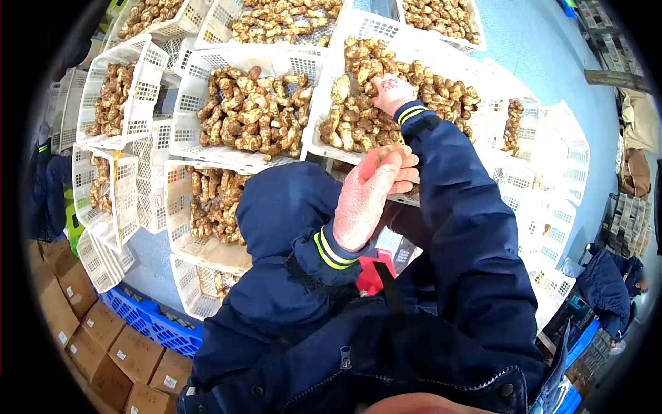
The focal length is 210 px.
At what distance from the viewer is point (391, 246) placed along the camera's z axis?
0.854m

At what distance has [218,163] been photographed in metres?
0.531

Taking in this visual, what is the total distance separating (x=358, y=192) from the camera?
0.231 metres

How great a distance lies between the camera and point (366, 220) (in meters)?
0.228

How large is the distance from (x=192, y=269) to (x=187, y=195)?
1.099 feet

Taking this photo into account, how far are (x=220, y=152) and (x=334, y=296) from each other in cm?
56.2

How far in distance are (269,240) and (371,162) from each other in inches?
6.58

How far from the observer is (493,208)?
0.237 meters

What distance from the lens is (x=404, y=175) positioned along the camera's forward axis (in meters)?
0.281

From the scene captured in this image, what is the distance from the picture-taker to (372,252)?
0.831 meters

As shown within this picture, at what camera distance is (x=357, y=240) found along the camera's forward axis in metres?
0.239

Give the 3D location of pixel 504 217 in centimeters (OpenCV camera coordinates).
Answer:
(20.9, 1.4, 22.5)

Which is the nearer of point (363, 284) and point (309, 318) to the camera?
point (309, 318)

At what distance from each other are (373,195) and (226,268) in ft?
2.073

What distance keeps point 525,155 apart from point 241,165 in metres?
1.176

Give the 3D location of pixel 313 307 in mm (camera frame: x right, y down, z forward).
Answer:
(-41, 122, 237)

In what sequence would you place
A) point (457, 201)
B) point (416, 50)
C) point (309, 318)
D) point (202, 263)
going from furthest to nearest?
point (202, 263)
point (416, 50)
point (457, 201)
point (309, 318)

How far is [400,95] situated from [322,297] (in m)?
0.397

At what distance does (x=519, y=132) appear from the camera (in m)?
0.771

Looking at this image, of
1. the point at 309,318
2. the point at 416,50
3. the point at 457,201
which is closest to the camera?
the point at 309,318

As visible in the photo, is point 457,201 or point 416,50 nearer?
point 457,201

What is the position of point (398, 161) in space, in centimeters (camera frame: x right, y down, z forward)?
(5.8, -5.1, 23.0)
